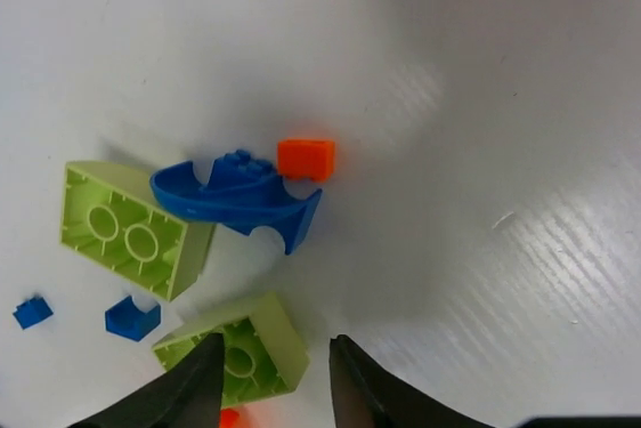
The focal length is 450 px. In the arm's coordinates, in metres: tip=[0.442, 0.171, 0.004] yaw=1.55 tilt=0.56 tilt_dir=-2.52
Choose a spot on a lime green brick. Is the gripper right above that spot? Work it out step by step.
Lime green brick: at (267, 358)
Where the gripper would land: (275, 344)
Offset right in the picture ~ -0.002 m
Offset up in the picture ~ -0.003 m
Picture right, in the arm's axes = (cos(yaw), sin(yaw)) = (cos(1.55), sin(1.55)) = (0.021, 1.000)
Picture up, in the arm's axes = (-sin(yaw), cos(yaw)) = (-1.000, 0.021)
Move = offset right * picture right + offset up * picture up = -0.002 * (0.021, 1.000) + (-0.003) * (-1.000, 0.021) = (0.003, -0.002) m
New position = tip + move = (0.442, 0.171) + (0.003, -0.002) = (0.445, 0.169) m
Distance to move = sqrt(0.003**2 + (-0.002)**2) = 0.004 m
Lined up (within 0.02 m)? 0.004 < 0.02, so yes
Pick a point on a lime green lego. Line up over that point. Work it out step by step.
Lime green lego: at (114, 223)
Where the gripper would land: (275, 344)
Offset right in the picture ~ -0.059 m
Offset up in the picture ~ 0.036 m
Picture right, in the arm's axes = (cos(yaw), sin(yaw)) = (cos(1.55), sin(1.55)) = (0.021, 1.000)
Picture up, in the arm's axes = (-sin(yaw), cos(yaw)) = (-1.000, 0.021)
Move = offset right * picture right + offset up * picture up = -0.059 * (0.021, 1.000) + 0.036 * (-1.000, 0.021) = (-0.037, -0.058) m
New position = tip + move = (0.442, 0.171) + (-0.037, -0.058) = (0.405, 0.113) m
Distance to move = sqrt((-0.037)**2 + (-0.058)**2) = 0.069 m
Already lined up (within 0.02 m)? 0.069 >= 0.02, so no
